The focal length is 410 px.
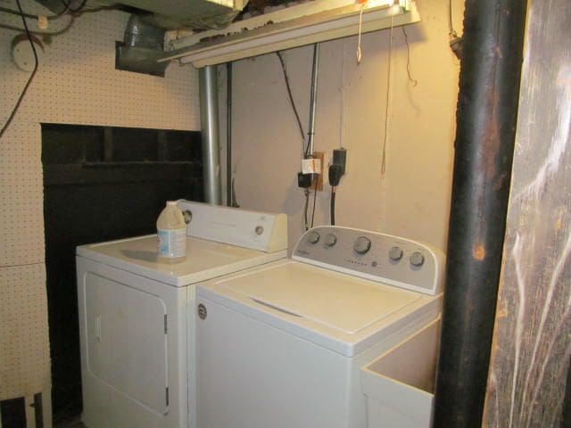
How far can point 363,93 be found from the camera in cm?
185

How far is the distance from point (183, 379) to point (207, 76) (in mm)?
1620

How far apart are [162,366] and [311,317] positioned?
2.18ft

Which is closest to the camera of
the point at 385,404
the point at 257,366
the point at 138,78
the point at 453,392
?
the point at 453,392

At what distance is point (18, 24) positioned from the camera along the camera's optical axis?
5.65ft

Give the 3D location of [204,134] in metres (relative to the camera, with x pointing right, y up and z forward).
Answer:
(-0.46, 0.46, 2.37)

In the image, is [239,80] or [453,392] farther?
[239,80]

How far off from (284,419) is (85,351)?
1154 millimetres

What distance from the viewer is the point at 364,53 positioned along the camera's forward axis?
5.99ft

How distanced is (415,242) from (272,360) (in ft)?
2.16

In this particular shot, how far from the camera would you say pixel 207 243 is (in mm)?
1913

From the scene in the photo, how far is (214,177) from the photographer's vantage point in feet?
7.75

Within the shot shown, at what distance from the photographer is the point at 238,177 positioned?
243cm

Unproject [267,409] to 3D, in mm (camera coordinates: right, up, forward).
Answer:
(-53, -573, 1205)

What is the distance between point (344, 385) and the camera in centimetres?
103

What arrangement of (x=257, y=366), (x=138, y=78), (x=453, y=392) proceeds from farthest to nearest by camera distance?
(x=138, y=78)
(x=257, y=366)
(x=453, y=392)

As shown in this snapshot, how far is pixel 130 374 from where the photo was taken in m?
1.64

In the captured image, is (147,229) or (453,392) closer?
(453,392)

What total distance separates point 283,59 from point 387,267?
49.2 inches

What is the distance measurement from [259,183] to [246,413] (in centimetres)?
132

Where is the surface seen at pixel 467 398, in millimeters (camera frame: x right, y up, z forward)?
(341, -346, 775)

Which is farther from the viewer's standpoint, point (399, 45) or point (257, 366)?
point (399, 45)

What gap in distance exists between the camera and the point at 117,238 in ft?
7.06
